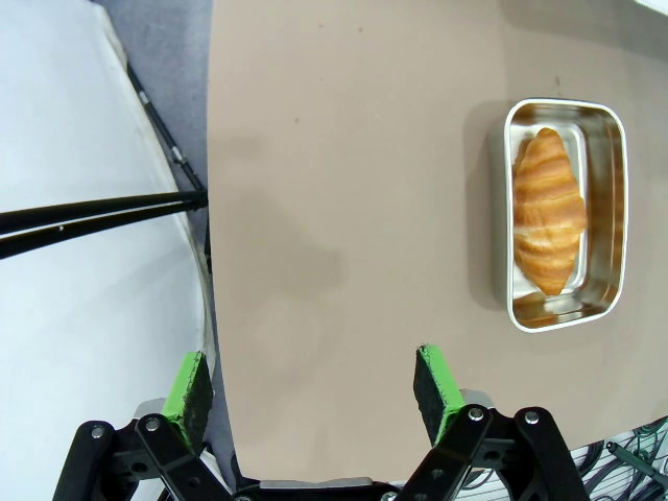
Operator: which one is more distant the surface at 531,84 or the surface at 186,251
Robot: The surface at 186,251
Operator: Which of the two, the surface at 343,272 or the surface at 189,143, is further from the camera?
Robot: The surface at 189,143
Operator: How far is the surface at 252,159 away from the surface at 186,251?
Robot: Approx. 33.5 in
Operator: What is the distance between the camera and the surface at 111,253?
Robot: Approx. 28.6 in
